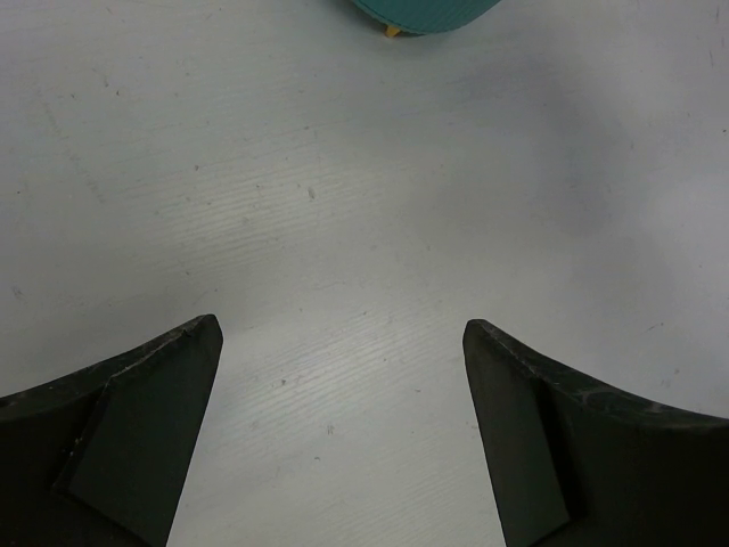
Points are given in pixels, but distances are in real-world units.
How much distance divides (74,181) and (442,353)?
9.81 inches

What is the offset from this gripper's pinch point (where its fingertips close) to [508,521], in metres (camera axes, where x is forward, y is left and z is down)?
(-0.042, -0.042, 0.042)

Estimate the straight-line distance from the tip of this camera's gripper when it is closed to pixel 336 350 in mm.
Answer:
142

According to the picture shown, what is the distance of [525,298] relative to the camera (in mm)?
342

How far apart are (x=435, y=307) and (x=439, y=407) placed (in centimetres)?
7.1

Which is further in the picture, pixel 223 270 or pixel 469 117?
pixel 469 117

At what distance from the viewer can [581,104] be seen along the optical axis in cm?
36.2

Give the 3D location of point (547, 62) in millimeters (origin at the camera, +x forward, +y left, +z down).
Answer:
(349, -151, -170)

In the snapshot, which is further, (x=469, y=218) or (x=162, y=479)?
(x=469, y=218)

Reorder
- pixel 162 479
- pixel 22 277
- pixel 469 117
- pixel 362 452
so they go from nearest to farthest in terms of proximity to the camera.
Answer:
pixel 162 479 < pixel 22 277 < pixel 362 452 < pixel 469 117

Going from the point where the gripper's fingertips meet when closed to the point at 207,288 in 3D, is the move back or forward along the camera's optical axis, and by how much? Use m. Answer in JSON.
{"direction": "forward", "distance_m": 0.111}

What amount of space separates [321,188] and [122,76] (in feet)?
0.415

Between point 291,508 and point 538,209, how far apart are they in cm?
27.7

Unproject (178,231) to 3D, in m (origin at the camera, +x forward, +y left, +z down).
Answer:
(0.255, 0.101, -0.026)

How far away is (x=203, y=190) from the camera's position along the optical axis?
0.851 feet

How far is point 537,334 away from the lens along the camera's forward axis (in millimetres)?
346

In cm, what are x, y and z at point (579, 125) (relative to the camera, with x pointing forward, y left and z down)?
(36.1, -18.2, -12.3)

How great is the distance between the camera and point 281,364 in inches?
10.88

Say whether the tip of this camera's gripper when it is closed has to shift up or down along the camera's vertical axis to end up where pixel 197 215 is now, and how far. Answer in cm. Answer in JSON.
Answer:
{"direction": "up", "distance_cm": 5.3}

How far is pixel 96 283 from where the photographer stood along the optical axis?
0.788ft

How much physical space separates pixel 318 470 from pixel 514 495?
20.5cm

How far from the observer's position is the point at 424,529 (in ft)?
1.024

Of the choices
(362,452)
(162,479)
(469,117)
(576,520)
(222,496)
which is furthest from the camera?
(469,117)

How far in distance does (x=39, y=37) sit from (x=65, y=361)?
170 millimetres

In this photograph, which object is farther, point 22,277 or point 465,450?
point 465,450

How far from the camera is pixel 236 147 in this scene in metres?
0.266

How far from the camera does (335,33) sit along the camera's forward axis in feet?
0.942
